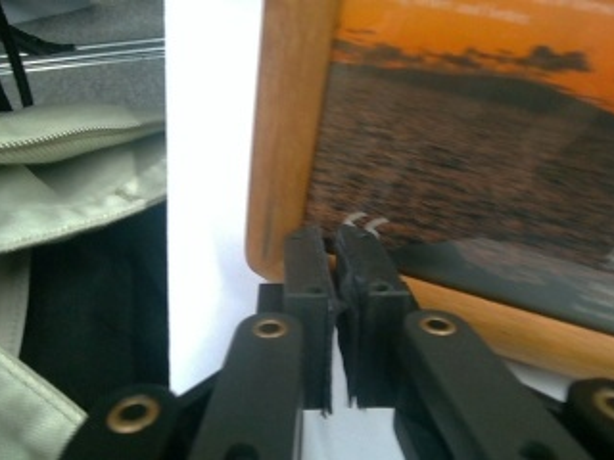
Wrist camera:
distance from camera to the spot at pixel (588,184): 92 millimetres
true distance the pale sleeve near (0,192) to the spot at pixel (47,342): 72 millimetres
closer to camera (the pale sleeve near (0,192) vs the spot at pixel (307,142)): the spot at pixel (307,142)
